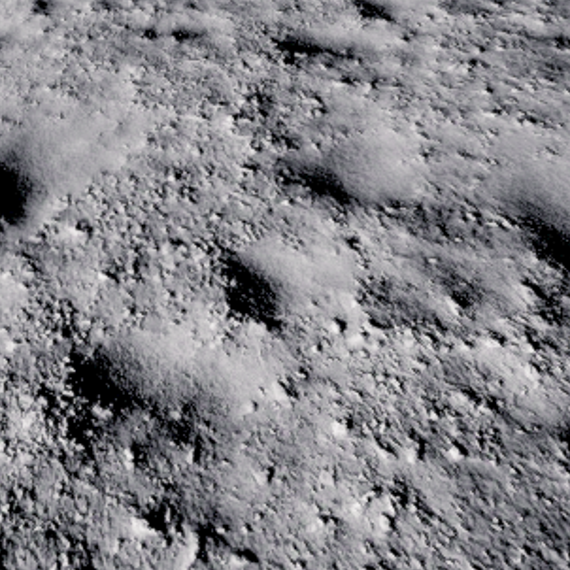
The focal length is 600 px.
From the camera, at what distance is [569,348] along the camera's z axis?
330cm

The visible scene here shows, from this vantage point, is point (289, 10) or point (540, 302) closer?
point (540, 302)

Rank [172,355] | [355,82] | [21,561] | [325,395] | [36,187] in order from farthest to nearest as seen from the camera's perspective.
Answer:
[355,82]
[36,187]
[172,355]
[325,395]
[21,561]

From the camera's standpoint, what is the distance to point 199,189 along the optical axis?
450cm

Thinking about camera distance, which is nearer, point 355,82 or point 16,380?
point 16,380

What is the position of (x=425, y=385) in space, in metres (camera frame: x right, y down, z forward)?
(0.71, 0.52, 3.19)

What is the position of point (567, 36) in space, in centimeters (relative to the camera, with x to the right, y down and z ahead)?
(250, -223, 567)

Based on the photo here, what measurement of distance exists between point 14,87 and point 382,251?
170 inches

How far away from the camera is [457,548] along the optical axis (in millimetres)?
2595

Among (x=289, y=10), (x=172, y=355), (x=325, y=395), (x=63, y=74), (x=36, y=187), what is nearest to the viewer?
(x=325, y=395)

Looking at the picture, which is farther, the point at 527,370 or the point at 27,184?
the point at 27,184

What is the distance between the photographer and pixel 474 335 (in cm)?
339

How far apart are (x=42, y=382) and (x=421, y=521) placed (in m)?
2.13

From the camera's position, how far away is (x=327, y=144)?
15.7 ft

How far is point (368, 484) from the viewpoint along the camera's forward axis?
2817mm

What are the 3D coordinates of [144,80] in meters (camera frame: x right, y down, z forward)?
(-1.39, -2.00, 5.80)

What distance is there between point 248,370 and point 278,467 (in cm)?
61

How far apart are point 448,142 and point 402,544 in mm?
3074

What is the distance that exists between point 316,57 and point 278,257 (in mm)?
2761

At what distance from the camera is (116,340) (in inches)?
139

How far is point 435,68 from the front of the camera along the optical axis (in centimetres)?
546

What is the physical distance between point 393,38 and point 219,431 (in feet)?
14.6

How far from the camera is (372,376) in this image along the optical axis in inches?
128
